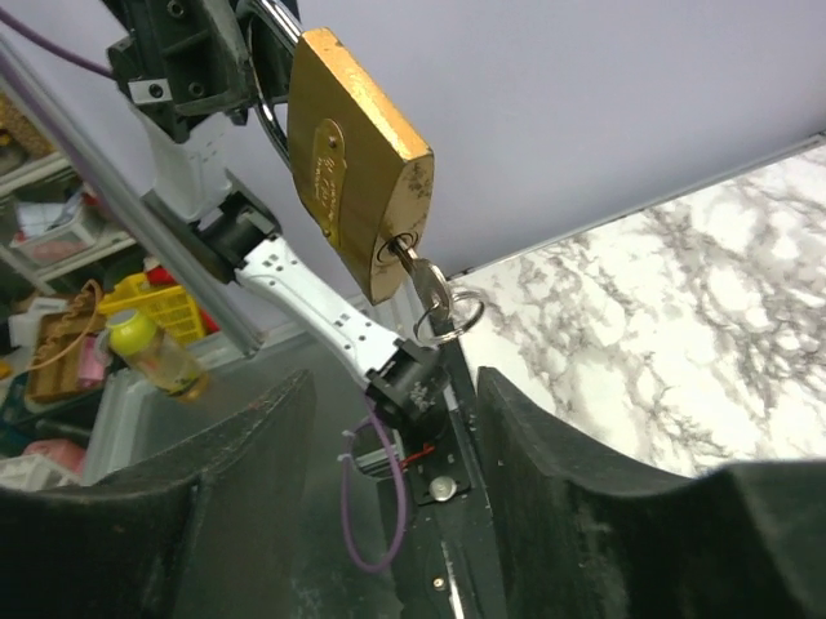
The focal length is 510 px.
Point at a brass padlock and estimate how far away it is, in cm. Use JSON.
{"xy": [359, 160], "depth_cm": 12.5}
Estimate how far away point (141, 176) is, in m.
0.630
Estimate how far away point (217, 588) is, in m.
0.071
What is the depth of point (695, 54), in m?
0.687
